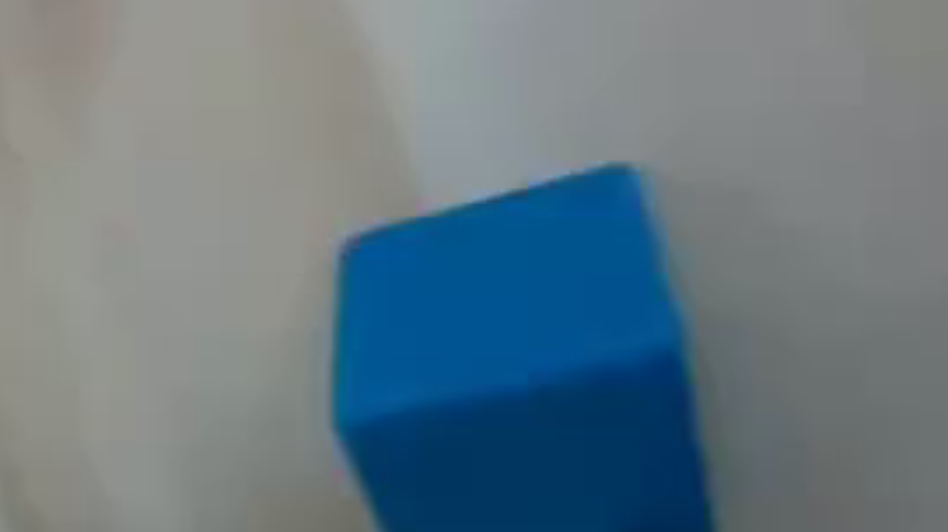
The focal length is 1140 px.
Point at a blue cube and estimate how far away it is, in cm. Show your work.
Location: (508, 330)
Edges: (341, 430), (684, 360)
Size in pixels = sqrt((684 - 341)**2 + (430 - 360)**2) = 350 px
True size ~ 2.9 cm
Depth = focal length * true size / size in pixels = 1140 * 2.9 / 350 = 9.4 cm
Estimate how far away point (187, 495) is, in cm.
12.6
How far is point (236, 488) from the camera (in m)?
0.125
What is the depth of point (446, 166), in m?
0.119
